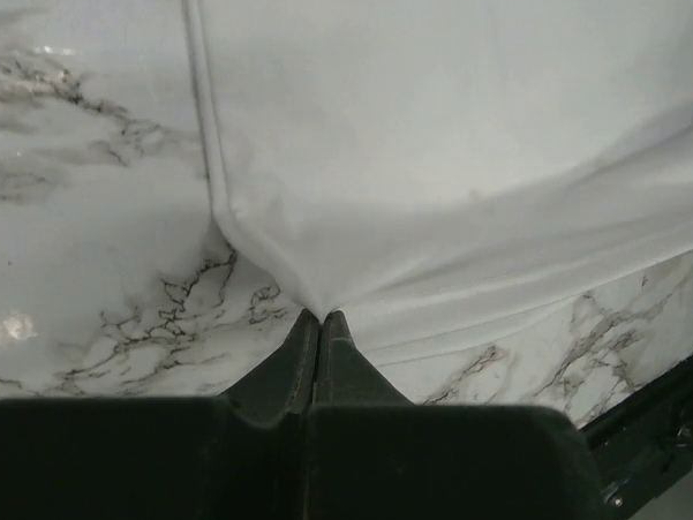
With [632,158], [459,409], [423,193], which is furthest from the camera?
[632,158]

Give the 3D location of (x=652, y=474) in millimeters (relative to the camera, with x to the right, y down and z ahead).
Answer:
(301, 212, 441)

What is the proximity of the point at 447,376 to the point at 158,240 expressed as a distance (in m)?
0.178

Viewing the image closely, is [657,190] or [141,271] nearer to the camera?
[141,271]

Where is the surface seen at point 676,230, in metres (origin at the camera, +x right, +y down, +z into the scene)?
(0.219, -0.020, 0.298)

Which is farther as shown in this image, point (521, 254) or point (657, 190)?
point (657, 190)

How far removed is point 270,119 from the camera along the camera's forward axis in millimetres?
177

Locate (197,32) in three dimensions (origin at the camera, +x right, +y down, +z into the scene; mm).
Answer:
(-52, -79, 157)

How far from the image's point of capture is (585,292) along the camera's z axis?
30.7 cm

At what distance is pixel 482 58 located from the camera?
21.6cm

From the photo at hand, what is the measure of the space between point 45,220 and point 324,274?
0.357 feet

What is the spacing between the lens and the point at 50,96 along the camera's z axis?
14.2cm

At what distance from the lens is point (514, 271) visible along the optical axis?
26.0cm

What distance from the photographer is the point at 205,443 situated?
0.035 meters

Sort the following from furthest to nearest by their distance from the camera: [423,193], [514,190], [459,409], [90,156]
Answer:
[514,190] > [423,193] > [90,156] > [459,409]

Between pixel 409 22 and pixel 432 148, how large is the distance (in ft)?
0.182

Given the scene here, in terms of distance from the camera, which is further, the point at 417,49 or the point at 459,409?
the point at 417,49

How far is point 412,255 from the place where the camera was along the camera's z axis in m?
0.225

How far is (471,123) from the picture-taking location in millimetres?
224

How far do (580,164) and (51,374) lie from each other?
289 millimetres

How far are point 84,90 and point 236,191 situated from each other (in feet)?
0.198

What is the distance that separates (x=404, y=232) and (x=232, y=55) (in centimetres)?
10.9

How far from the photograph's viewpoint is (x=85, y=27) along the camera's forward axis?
142 millimetres
